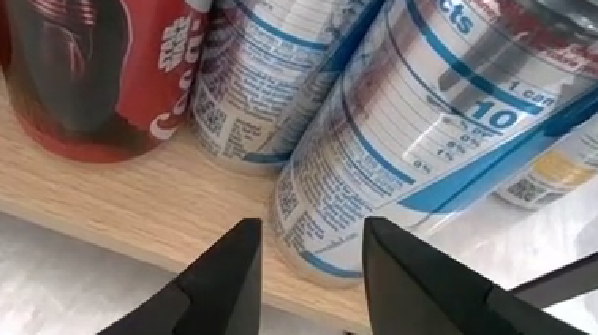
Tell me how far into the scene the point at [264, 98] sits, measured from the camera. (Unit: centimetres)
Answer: 16
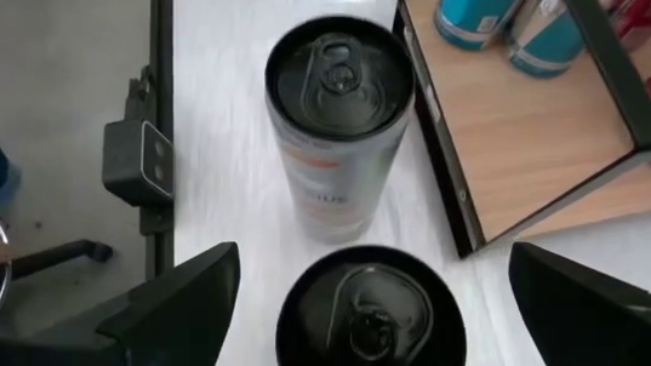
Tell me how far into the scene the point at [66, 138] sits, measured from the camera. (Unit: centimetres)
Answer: 124
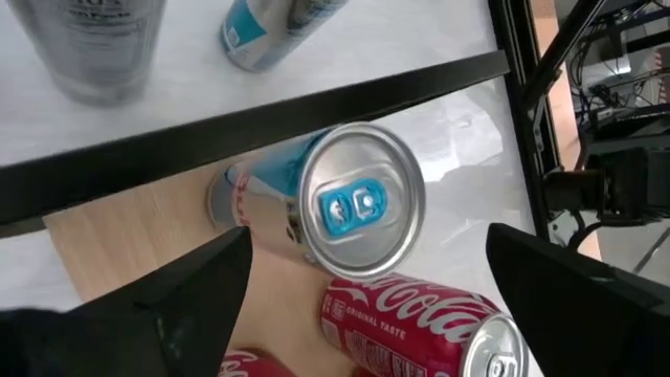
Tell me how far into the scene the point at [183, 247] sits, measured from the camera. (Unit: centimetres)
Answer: 20
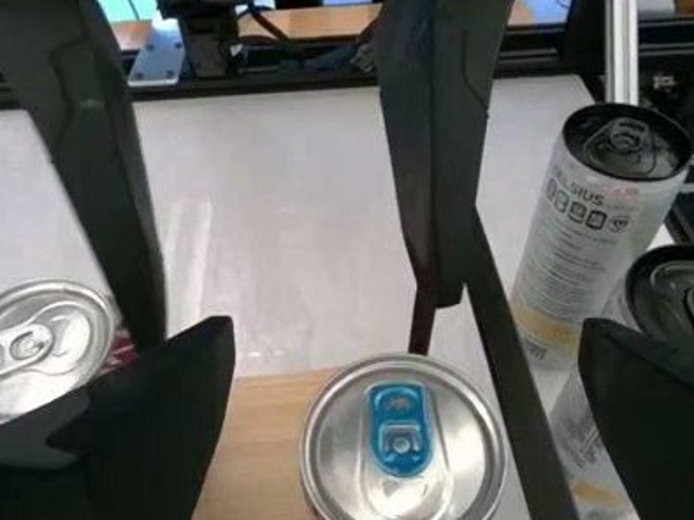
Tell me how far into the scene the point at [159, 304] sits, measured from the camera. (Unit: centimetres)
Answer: 11
